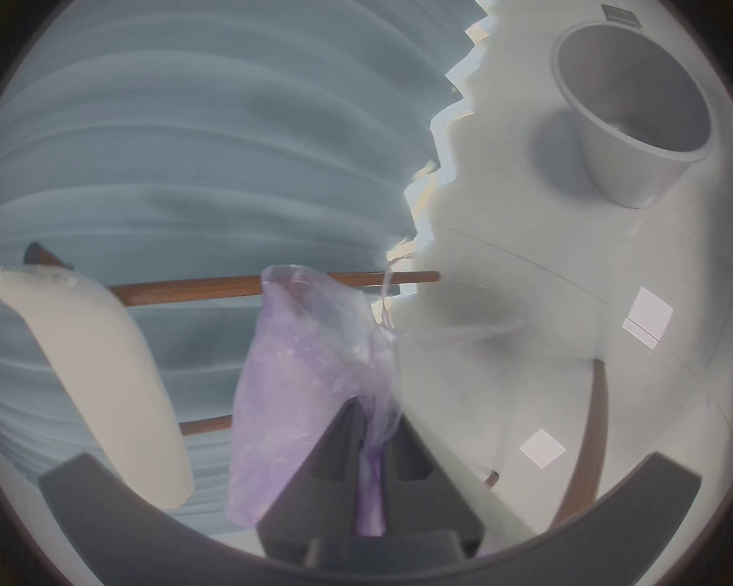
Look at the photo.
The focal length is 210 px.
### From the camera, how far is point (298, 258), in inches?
Roughly 17.6 in

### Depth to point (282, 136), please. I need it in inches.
Roughly 13.3 in

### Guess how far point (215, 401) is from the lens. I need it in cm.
Roughly 44.2 cm

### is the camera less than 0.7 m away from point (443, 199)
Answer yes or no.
Yes

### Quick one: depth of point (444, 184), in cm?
Roughly 51.8 cm

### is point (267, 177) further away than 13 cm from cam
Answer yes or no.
Yes

